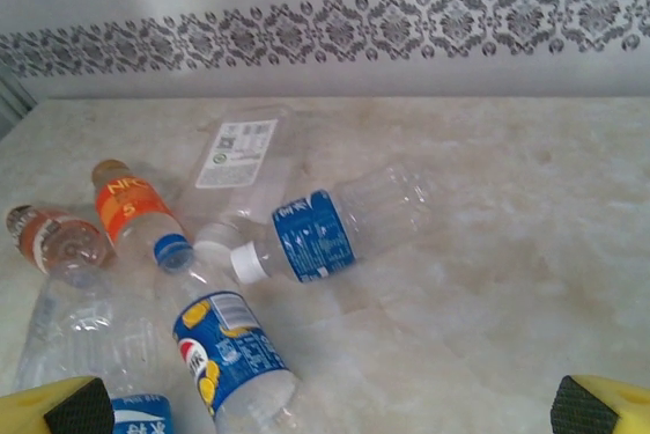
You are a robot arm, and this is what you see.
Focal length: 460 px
If a robot told to pick up whichever of the orange-label bottle @ (128, 198) or the blue-labelled bottle @ (270, 425) is on the right grabbed the wrong one, which did it grab?
A. the blue-labelled bottle
B. the orange-label bottle
Answer: B. the orange-label bottle
If the blue-labelled bottle @ (270, 425)'s image x-coordinate (increasing rightward) were mistakenly reported using the orange-label bottle @ (128, 198)'s, would the value be too large or too small?
A. too small
B. too large
Answer: A. too small
Which of the orange-label bottle @ (128, 198) or the blue-labelled bottle @ (270, 425) has the larger y coordinate if y increases upward in the image?
A. the orange-label bottle
B. the blue-labelled bottle
Answer: A. the orange-label bottle
